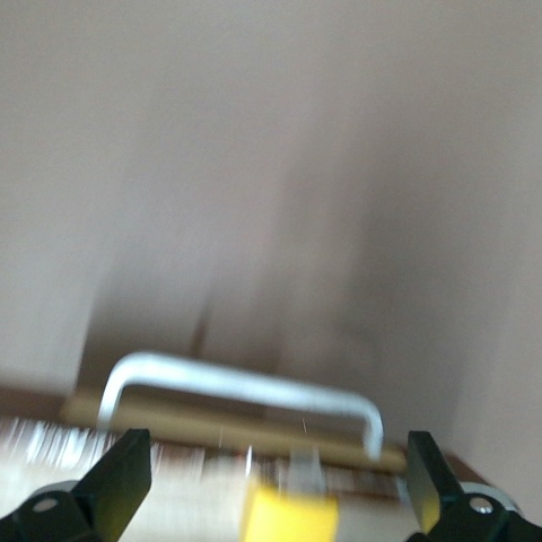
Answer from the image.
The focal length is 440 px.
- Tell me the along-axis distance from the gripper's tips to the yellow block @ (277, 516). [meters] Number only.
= 0.084
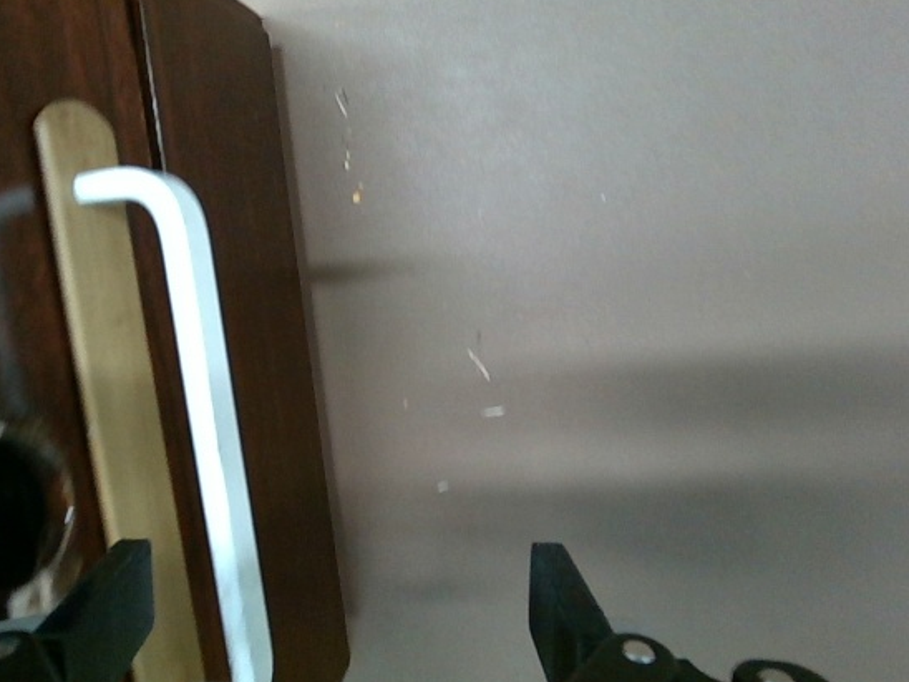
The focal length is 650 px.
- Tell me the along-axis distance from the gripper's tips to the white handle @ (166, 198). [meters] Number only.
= 0.009
